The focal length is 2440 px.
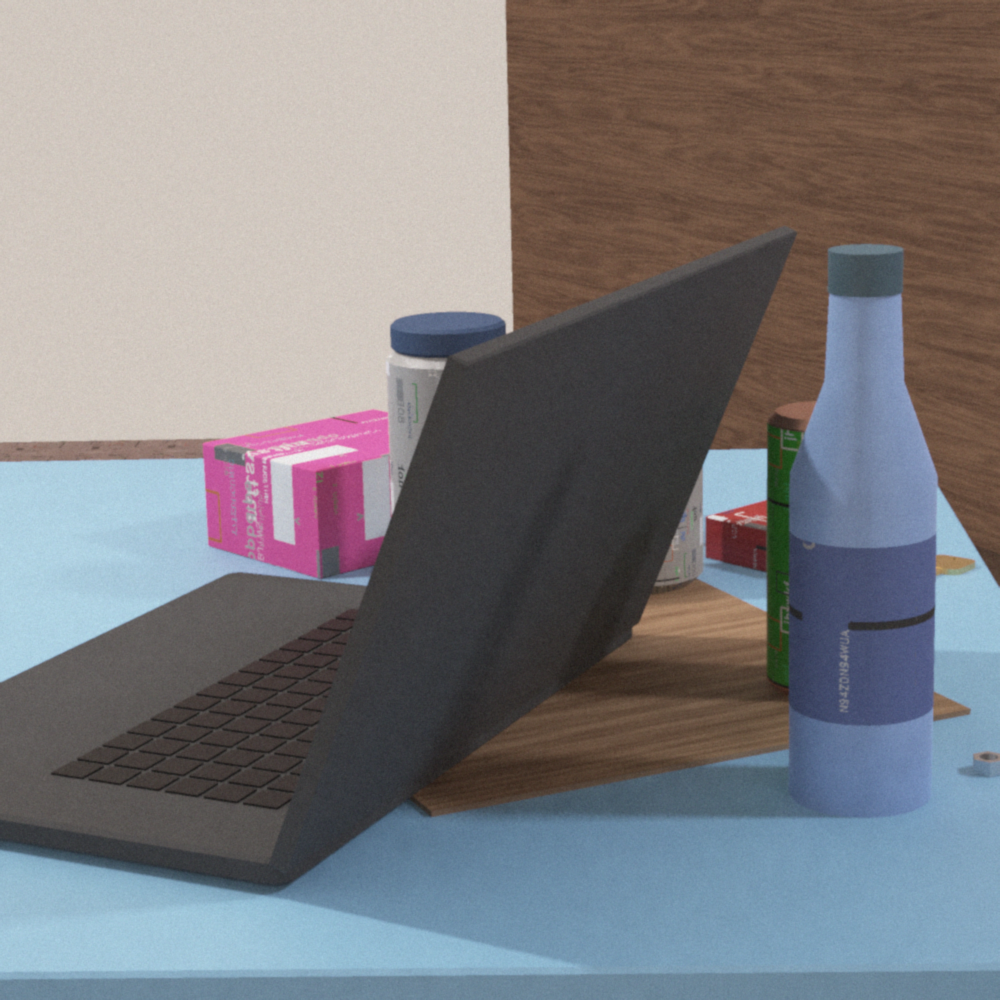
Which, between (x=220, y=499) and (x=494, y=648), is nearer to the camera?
(x=494, y=648)

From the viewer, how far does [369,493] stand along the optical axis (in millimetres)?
1395

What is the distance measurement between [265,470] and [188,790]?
41.3 cm

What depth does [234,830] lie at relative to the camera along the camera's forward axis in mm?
969

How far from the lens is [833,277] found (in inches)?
38.42

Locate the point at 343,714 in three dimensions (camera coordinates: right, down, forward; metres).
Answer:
(-0.058, 0.080, 0.910)

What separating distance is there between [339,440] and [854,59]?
11.818 feet

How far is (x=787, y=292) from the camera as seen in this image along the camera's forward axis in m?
5.170

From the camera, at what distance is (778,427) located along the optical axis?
44.18 inches

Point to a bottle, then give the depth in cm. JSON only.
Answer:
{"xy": [862, 562], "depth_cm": 98.0}

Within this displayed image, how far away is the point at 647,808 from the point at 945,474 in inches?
150.99

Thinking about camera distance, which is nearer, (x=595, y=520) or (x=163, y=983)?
(x=163, y=983)

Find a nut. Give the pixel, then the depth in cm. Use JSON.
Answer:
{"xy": [986, 764], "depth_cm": 104.7}

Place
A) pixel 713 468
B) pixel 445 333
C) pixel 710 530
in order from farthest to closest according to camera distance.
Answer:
pixel 713 468
pixel 710 530
pixel 445 333

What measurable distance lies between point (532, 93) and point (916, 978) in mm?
5317

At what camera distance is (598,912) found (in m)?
0.919

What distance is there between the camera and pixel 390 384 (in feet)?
4.251

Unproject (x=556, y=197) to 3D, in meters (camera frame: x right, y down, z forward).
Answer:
(0.139, -0.745, 6.013)

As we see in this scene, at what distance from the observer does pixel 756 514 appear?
1.398 metres
